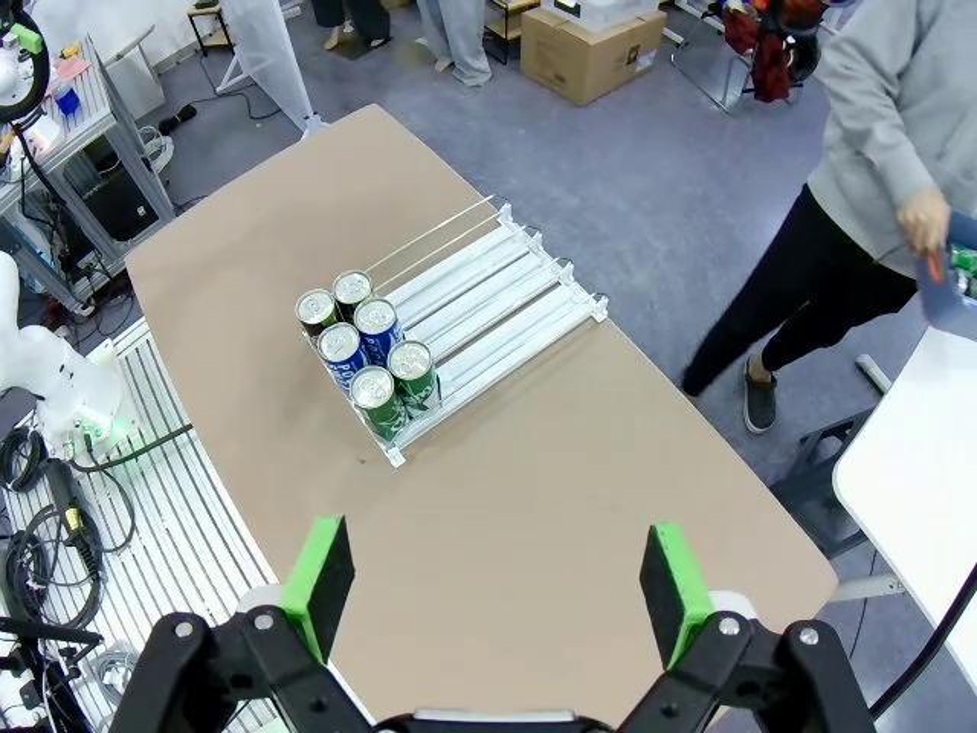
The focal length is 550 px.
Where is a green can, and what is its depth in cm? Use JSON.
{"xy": [374, 396], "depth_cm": 60.6}
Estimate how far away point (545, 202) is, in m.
2.026
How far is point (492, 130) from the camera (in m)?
2.185
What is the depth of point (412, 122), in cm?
221.1
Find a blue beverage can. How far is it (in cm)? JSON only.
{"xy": [374, 316], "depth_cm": 64.6}
